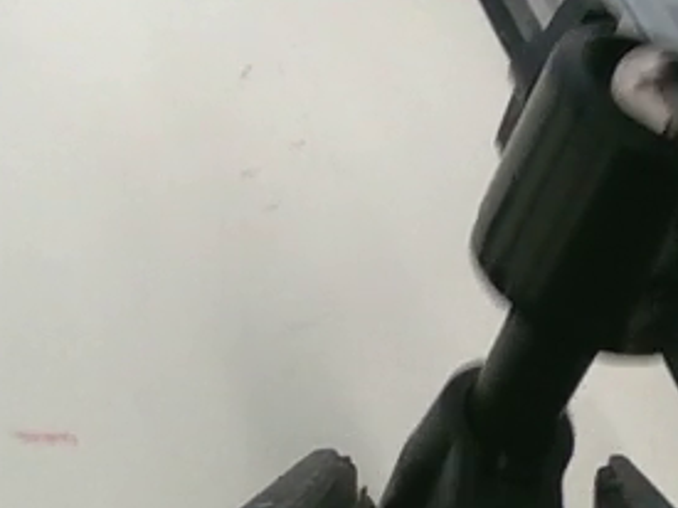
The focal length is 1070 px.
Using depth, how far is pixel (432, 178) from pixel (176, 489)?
The direct distance between pixel (432, 178) and pixel (176, 489) works out to 181 mm.
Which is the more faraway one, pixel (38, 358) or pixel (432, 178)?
Of pixel (38, 358) and pixel (432, 178), the camera is farther from pixel (432, 178).
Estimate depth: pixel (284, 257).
The distance from the camera to pixel (284, 257) is 375 mm.
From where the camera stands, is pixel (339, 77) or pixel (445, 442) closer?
In this photo, of pixel (339, 77) and pixel (445, 442), the one closer to the camera is pixel (445, 442).
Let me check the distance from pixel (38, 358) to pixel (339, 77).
Measured in 3D, the distance from pixel (38, 358) to pixel (339, 77) is 199 mm.
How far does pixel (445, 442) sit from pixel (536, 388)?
A straight line from pixel (536, 388) to pixel (445, 442) would be 15 mm long.
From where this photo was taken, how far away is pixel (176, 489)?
From the viewpoint of this photo, pixel (176, 489) is 296 mm away.
